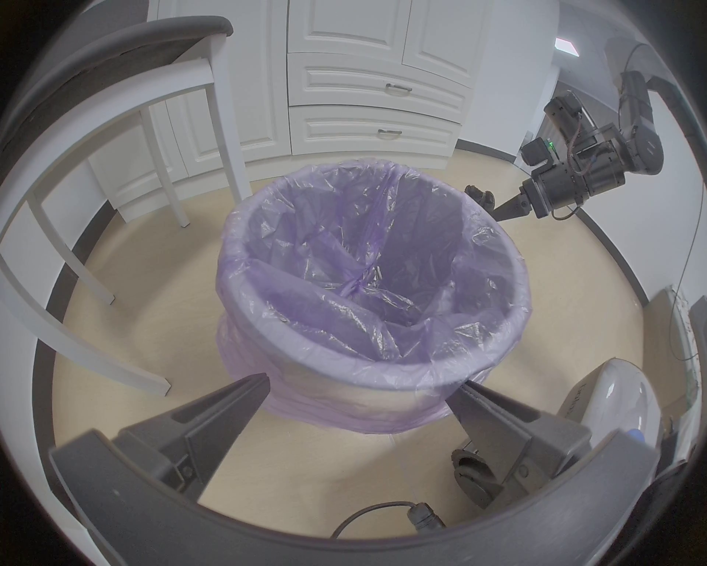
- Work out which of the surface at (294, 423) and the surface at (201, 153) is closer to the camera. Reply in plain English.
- Comparing the surface at (294, 423) with the surface at (201, 153), the nearer to the camera is the surface at (294, 423).
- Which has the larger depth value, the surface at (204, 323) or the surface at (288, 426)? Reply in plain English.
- Seen from the camera, of the surface at (204, 323) and the surface at (288, 426) the further one is the surface at (204, 323).
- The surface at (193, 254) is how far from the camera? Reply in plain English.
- The surface at (193, 254) appears at a camera distance of 41.1 centimetres.
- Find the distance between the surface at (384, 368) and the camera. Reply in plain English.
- From the viewpoint of this photo, the surface at (384, 368) is 7.7 centimetres away.
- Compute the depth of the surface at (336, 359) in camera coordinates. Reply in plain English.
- The surface at (336, 359) sits 7.9 centimetres from the camera.
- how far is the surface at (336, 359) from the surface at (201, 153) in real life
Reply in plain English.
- In the real scene, the surface at (201, 153) and the surface at (336, 359) are separated by 81.5 centimetres, point to point.
